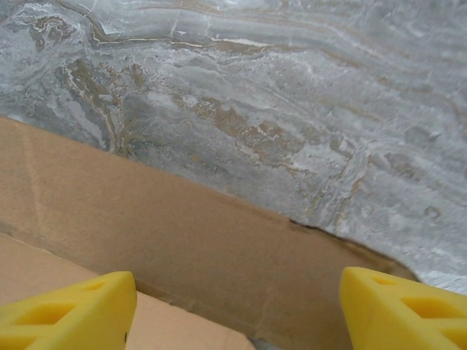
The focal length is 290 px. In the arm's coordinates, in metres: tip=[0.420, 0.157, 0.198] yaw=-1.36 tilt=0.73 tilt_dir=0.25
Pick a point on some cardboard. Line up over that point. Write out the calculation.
Cardboard: at (31, 271)
Going straight down, the gripper lands at: (243, 268)
Gap right in the image ≈ -0.190 m
Gap up in the image ≈ 0.000 m
Image right, in the arm's axes = (cos(yaw), sin(yaw)) = (cos(-1.36), sin(-1.36)) = (0.209, -0.978)
Image up, in the arm's axes = (-sin(yaw), cos(yaw)) = (0.978, 0.209)
Move = gap right × image right + gap up × image up = -0.190 × (0.209, -0.978) + 0.000 × (0.978, 0.209) = (-0.040, 0.186) m
New position = tip + move = (0.420, 0.157) + (-0.040, 0.186) = (0.380, 0.343) m
Length of the move = √((-0.040)² + 0.186²) = 0.190 m
Already lined up (within 0.02 m)? 0.190 ≥ 0.02, so no
